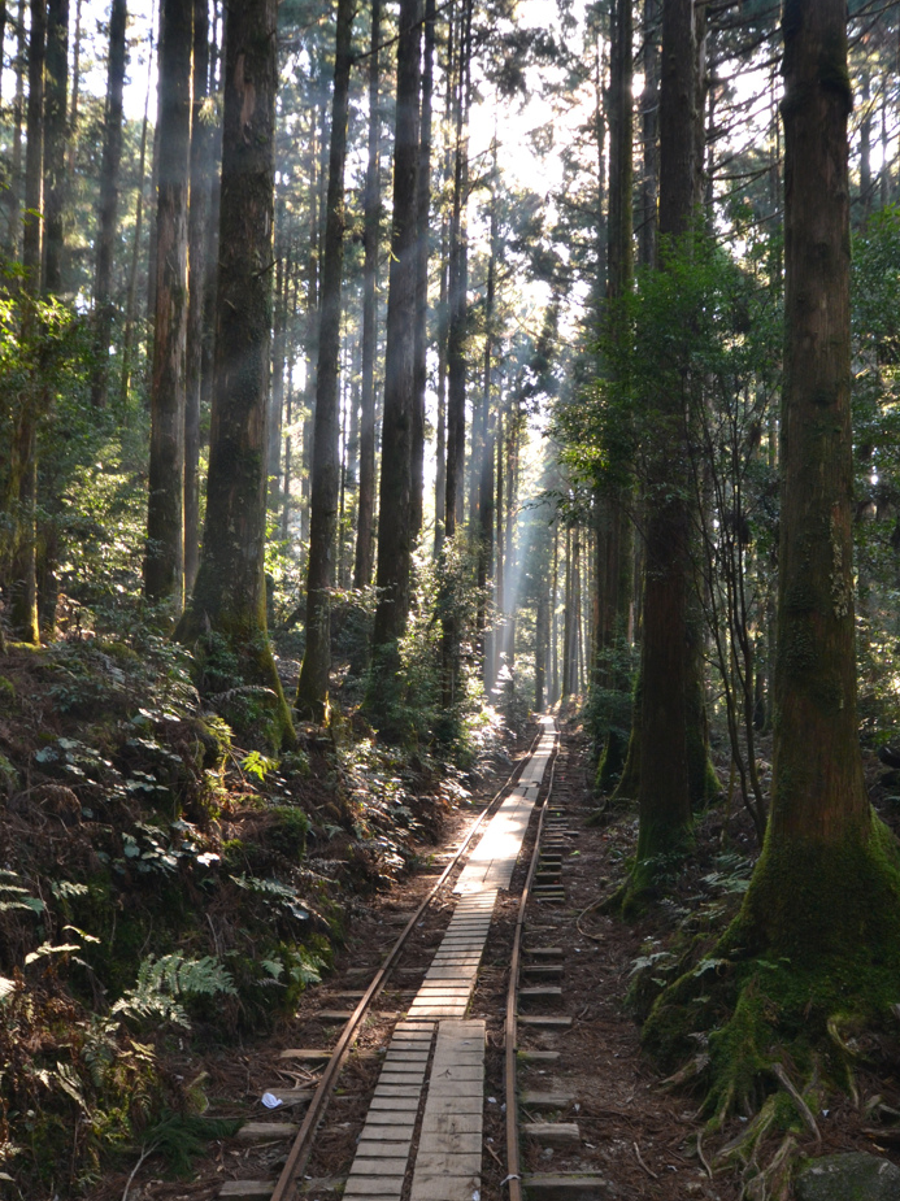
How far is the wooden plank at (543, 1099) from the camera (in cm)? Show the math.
Edge pixels: (518, 1099), (573, 1100)
Actual size ≈ 32.4 cm
Apparent size = √((573 − 518)² + (1100 − 1099)²) = 55 px
Focal length ≈ 900 px
Distance from the camera = focal length × actual size / apparent size = 900 × 32.4 / 55 = 530.2 cm
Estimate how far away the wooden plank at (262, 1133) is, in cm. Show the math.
Edge pixels: (236, 1132), (297, 1132)
Actual size ≈ 32.6 cm
Apparent size = 297 − 236 = 61 px
Distance from the camera = focal length × actual size / apparent size = 900 × 32.6 / 61 = 481.0 cm
